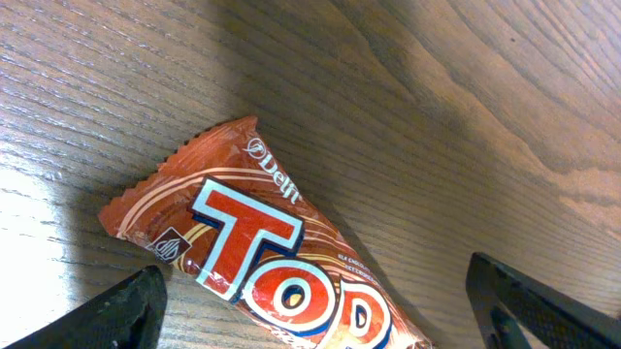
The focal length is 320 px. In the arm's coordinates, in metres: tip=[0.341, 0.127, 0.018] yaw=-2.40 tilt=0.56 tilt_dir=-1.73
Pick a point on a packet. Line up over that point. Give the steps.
Packet: pixel (220, 214)
Going straight down, the gripper lands at: (300, 282)
Gap right in the picture ≈ -0.023 m
Gap up in the picture ≈ 0.022 m
Picture right, in the arm's axes = (cos(yaw), sin(yaw)) = (cos(-2.40), sin(-2.40)) = (-0.737, -0.675)
Picture up, in the arm's axes = (-sin(yaw), cos(yaw)) = (0.675, -0.737)
Move = gap right * picture right + gap up * picture up = -0.023 * (-0.737, -0.675) + 0.022 * (0.675, -0.737) = (0.032, -0.001) m
New position = tip + move = (0.341, 0.127) + (0.032, -0.001) = (0.373, 0.126) m
Length of the move = sqrt(0.032^2 + (-0.001)^2) = 0.032 m
Lined up already (within 0.02 m)? 0.032 >= 0.02, so no
